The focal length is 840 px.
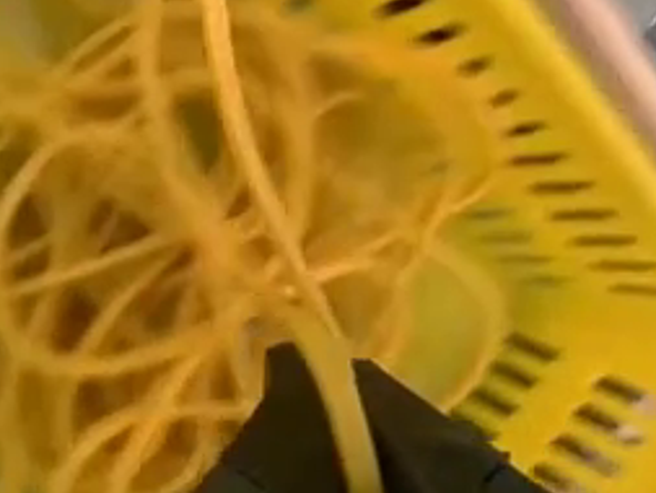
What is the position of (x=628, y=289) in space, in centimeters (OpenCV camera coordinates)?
(5.5, 0.8, 16.0)

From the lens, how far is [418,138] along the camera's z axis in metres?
0.15

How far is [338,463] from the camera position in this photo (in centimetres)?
7.9

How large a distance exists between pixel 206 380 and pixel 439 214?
1.99 inches

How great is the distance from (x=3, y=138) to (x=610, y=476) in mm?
118

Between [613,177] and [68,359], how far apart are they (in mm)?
88

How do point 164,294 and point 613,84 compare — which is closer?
point 164,294

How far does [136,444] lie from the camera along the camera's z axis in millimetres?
119

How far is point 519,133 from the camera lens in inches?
5.49

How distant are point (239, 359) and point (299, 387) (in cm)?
2.9

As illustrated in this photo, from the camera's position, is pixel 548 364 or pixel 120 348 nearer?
pixel 120 348

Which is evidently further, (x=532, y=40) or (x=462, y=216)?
(x=462, y=216)

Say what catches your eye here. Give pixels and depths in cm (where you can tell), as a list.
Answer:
- yellow basket (63,221): 12.3 cm
- yellow rubber band (283,271)

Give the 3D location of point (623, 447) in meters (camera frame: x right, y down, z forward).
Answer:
(0.053, 0.036, 0.155)

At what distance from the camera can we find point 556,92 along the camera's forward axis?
12.6 centimetres

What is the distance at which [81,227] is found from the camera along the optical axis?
12.4cm

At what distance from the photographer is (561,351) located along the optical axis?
0.563ft

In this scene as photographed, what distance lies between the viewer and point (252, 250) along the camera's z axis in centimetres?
12.6
